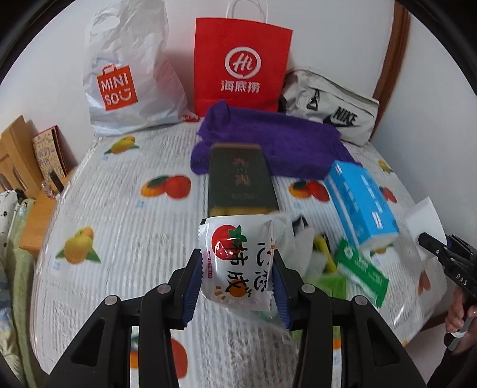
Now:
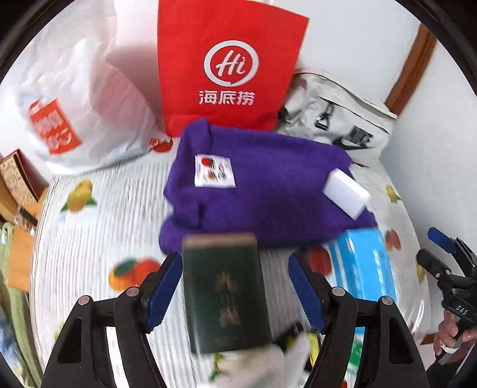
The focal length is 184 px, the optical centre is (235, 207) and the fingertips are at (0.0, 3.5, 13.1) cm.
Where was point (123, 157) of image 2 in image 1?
[163, 121]
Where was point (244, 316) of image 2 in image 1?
[254, 181]
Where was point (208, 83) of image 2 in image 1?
[227, 75]
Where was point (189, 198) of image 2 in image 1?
[215, 135]
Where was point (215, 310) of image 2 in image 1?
[232, 175]
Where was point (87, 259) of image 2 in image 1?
[124, 178]
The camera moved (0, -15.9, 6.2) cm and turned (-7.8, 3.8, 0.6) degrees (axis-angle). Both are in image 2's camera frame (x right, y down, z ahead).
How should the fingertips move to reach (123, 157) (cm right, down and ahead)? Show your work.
Match in image 1: (163, 121)
Lens distortion: too large to triangulate
Depth by eye ≈ 26.2 cm
Right of the camera ≈ -19.1 cm
Down from the camera ≈ -8.5 cm
From the fingertips = (right, down, depth) − fingertips = (-19.1, -8.5, 26.2) − (0.0, 3.5, 13.1) = (-19.1, -12.0, 13.1) cm
Would closing now pinch that exact spot? no
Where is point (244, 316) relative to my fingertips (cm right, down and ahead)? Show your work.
Match in image 1: (254, 181)
Lens distortion: too large to triangulate
Depth by eye ≈ 14.7 cm
Right of the camera ≈ 0.8 cm
Down from the camera ≈ 10.0 cm
From the fingertips = (right, down, depth) − fingertips = (0.8, 10.0, 14.7) − (0.0, 3.5, 13.1) = (0.8, 6.5, 1.6) cm
Would closing now pinch that exact spot? no
